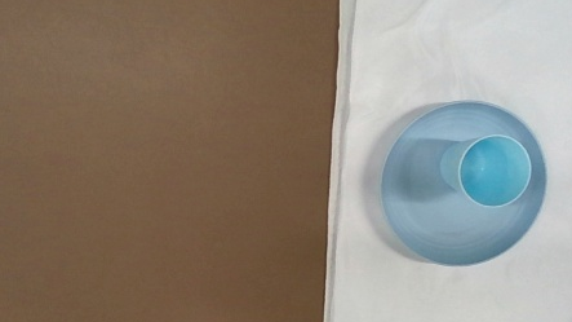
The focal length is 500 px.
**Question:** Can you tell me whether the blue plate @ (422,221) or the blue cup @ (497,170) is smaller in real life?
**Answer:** the blue cup

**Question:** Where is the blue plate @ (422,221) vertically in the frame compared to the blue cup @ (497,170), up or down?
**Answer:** down

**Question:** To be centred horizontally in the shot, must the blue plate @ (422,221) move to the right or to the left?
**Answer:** left

